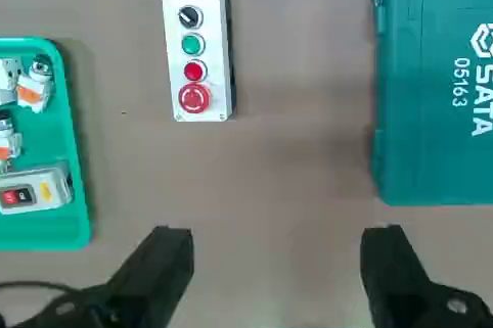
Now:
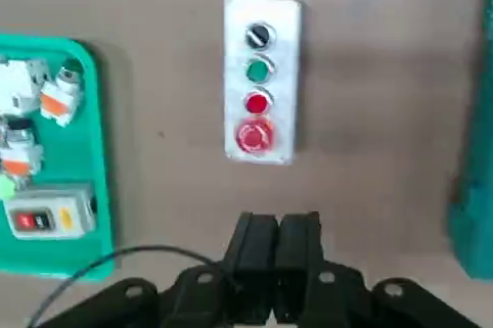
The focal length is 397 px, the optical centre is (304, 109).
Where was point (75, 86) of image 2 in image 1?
[46, 77]
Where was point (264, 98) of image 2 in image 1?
[199, 67]
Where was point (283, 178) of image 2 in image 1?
[229, 140]
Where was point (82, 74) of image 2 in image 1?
[51, 65]
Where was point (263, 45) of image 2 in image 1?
[194, 24]
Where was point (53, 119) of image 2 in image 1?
[29, 107]
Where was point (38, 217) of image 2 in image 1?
[21, 193]
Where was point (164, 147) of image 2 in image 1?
[126, 124]
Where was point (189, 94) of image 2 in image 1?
[143, 76]
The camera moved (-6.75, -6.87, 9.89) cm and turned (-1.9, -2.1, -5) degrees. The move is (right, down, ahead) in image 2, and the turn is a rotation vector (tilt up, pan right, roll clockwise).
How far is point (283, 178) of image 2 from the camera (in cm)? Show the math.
Same point in image 1: (229, 140)
Lens distortion: small
Corrected for the turn = (229, 140) rotated by (1.9, 2.1, 5) degrees = (242, 121)
Parallax in y = 121 - 178 = -57 px
Pixels from centre = 121 - 109 = 12 px
Depth = (focal length * move down - pixels from centre * move ahead) / parallax = (397 * (-6.87) - 12 * 9.89) / (-57) = (-2727.39 - 118.68) / (-57) = -2846.07 / (-57) = 49.9 cm
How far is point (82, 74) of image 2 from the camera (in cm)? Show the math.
Same point in image 1: (51, 65)
Lens distortion: small
Corrected for the turn = (51, 65) rotated by (1.9, 2.1, 5) degrees = (75, 32)
Parallax in y = 32 - 74 = -42 px
Pixels from centre = 32 - 109 = -77 px
Depth = (focal length * move down - pixels from centre * move ahead) / parallax = (397 * (-6.87) - (-77) * 9.89) / (-42) = (-2727.39 - (-761.53)) / (-42) = -1965.86 / (-42) = 46.8 cm
